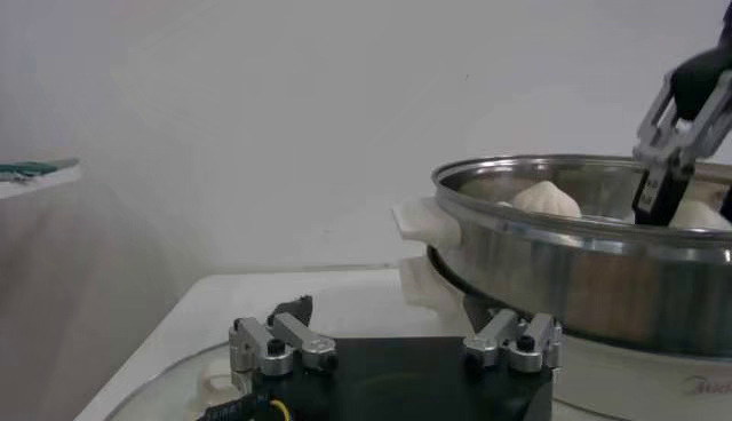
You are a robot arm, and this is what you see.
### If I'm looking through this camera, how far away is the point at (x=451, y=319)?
Around 310 mm.

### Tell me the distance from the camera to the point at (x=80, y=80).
Around 575 mm.

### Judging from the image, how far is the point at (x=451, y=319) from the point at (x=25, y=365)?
Around 848 mm.

